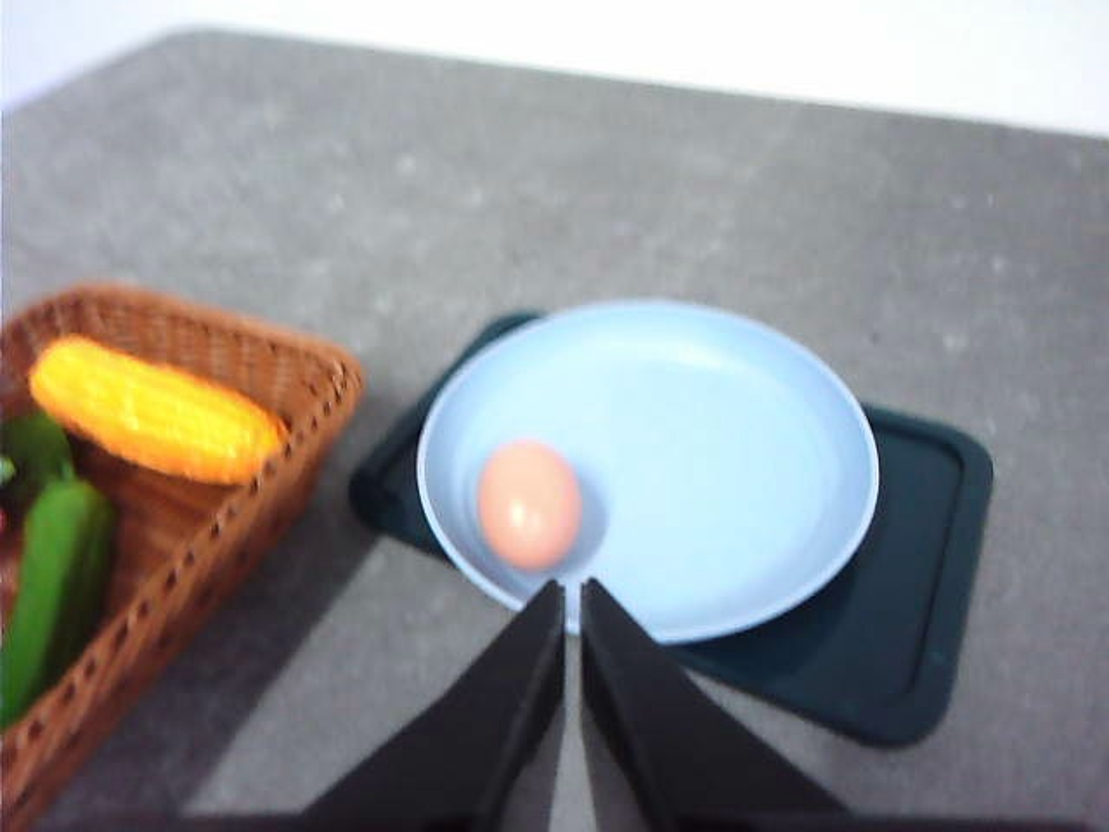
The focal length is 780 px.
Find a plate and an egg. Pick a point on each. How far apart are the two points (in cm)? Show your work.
Plate: at (721, 455), depth ≈ 36.7 cm
Egg: at (529, 494), depth ≈ 31.1 cm
Difference in the image plane ≈ 8.8 cm
Depth difference = 36.7 - 31.1 = 5.6 cm
Straight-line distance = √(difference in the image plane² + depth difference²) = √(8.8² + 5.6²) = 10.4 cm
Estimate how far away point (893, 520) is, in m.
0.343
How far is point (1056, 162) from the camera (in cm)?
56.2
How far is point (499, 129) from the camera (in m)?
0.654
